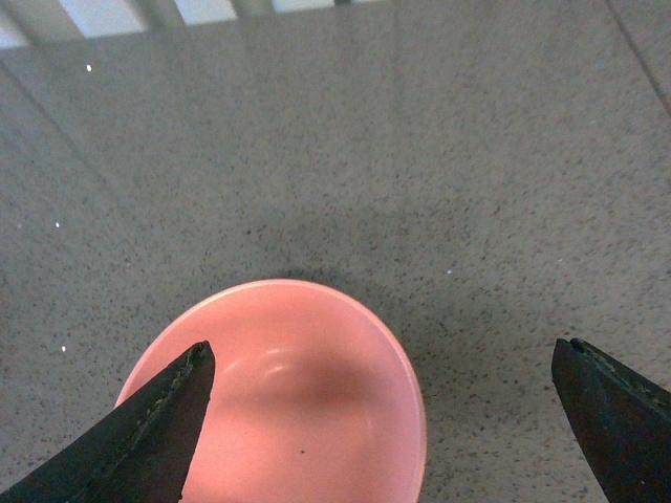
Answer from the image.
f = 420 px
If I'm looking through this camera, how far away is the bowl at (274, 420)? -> Estimated at 0.233 metres.
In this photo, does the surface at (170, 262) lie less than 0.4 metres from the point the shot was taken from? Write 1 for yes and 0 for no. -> 1
